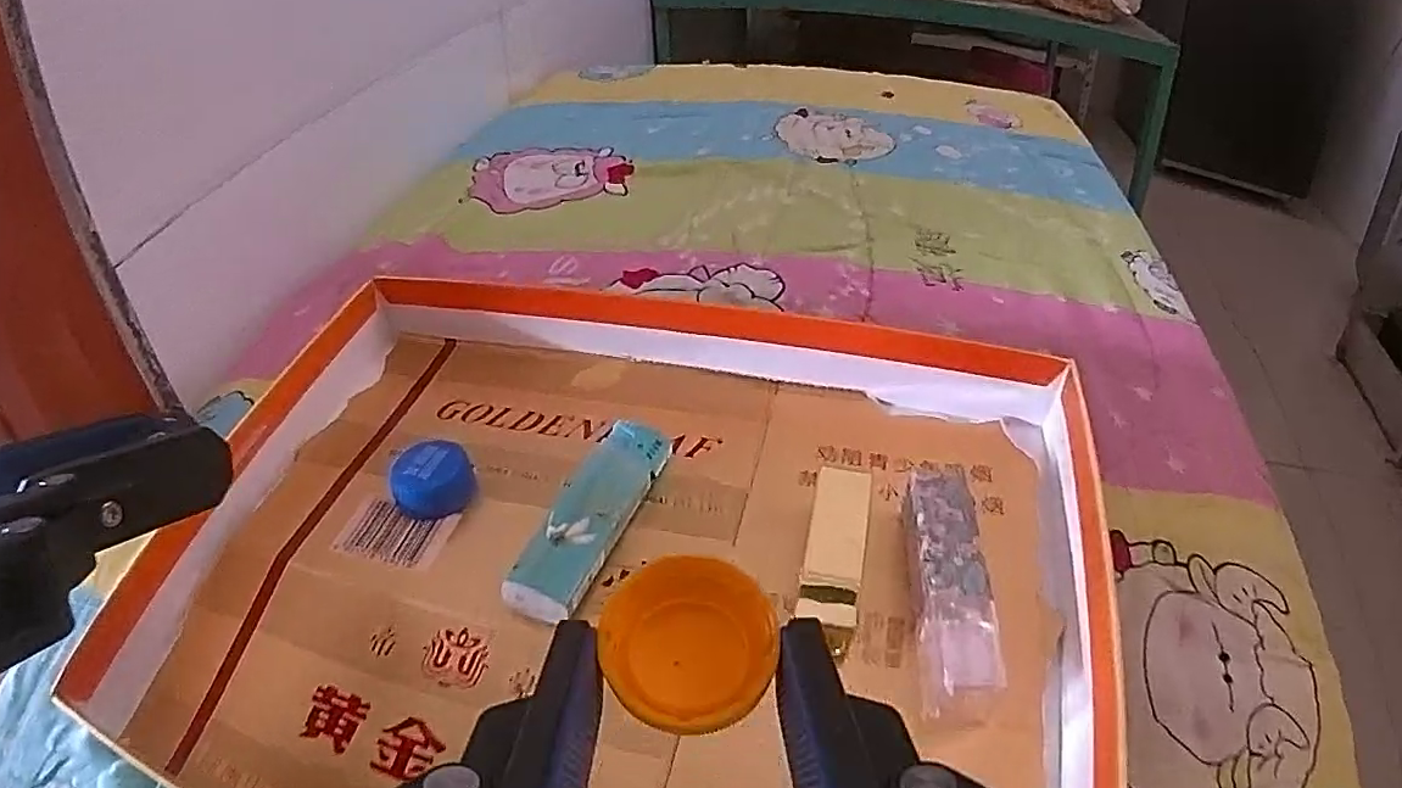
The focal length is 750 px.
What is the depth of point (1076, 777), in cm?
16.8
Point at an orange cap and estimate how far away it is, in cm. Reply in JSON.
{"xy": [687, 641], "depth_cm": 12.0}
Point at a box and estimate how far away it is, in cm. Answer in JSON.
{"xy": [701, 317], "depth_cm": 28.7}
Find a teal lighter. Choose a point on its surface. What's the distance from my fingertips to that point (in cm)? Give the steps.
Where the fingertips would meet: pixel (700, 653), depth: about 12.9 cm
Teal lighter: pixel (591, 515), depth: about 23.4 cm
Forward = object depth - fingertip depth = 23.4 - 12.9 = 10.5 cm
Right of the fingertips: about -3.3 cm
Down from the fingertips: about -1.5 cm
Straight-line distance = sqrt(forward^2 + right^2 + down^2) = sqrt(10.5^2 + (-3.3)^2 + (-1.5)^2) = 11.1 cm
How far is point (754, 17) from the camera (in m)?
1.68
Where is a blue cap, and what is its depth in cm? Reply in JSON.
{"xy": [430, 475], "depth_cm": 24.5}
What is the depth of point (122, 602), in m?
0.19
